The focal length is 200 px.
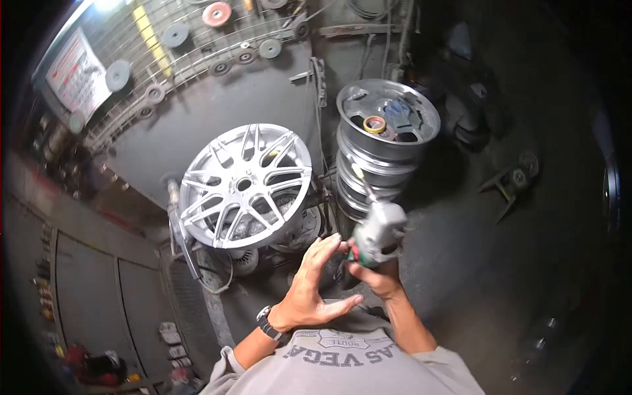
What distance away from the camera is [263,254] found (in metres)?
1.304

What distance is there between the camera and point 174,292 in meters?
1.226

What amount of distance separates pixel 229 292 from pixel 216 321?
0.271m

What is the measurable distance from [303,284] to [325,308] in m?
0.054

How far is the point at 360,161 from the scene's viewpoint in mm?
980

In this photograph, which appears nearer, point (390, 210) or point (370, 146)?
point (390, 210)

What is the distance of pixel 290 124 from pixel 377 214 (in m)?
0.932

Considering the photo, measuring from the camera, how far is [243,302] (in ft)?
4.140

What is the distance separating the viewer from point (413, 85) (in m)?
1.161

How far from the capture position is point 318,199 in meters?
0.790

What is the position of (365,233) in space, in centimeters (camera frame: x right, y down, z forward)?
(8.2, 4.8, 29.6)

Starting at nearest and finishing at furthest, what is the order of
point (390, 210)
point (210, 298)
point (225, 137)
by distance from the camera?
1. point (390, 210)
2. point (225, 137)
3. point (210, 298)

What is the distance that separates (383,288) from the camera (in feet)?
1.040

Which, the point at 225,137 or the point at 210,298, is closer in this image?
the point at 225,137

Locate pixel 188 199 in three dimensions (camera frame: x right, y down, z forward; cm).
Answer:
(-50.9, -0.8, 73.1)

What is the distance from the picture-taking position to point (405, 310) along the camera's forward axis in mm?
317

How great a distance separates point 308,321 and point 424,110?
1.016 metres

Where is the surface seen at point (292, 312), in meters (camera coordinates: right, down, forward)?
(-0.030, 0.180, 0.293)

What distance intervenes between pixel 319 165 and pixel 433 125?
2.826ft

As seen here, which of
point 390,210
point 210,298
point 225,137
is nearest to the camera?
point 390,210

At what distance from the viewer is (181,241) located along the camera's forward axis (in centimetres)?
69.6

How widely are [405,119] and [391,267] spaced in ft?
2.270
